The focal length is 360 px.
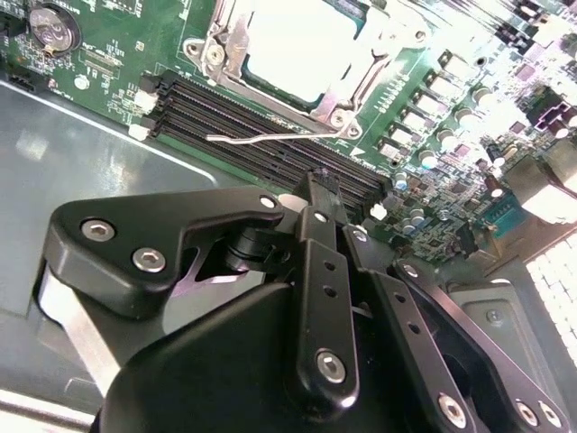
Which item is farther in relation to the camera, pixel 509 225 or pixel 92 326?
pixel 509 225

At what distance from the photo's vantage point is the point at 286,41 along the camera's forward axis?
0.163 metres

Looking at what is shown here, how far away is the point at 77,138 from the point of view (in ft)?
0.646

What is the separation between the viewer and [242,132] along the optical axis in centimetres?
20.4

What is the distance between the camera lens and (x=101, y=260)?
67 mm

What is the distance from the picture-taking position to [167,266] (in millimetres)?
73

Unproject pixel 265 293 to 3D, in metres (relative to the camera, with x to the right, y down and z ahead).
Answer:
(-0.005, 0.019, 0.085)

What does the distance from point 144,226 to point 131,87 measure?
148 mm

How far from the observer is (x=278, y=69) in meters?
0.173

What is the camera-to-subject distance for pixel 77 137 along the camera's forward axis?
197mm

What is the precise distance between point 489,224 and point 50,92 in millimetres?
278

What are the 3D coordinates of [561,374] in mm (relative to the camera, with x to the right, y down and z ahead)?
(121, 71, 157)

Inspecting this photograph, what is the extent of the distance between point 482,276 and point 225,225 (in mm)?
190

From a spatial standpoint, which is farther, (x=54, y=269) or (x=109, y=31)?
(x=109, y=31)

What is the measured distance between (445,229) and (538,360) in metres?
0.095

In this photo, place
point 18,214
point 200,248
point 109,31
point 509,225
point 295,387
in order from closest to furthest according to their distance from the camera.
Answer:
point 295,387 < point 200,248 < point 18,214 < point 109,31 < point 509,225

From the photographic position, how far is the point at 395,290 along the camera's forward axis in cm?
9.6
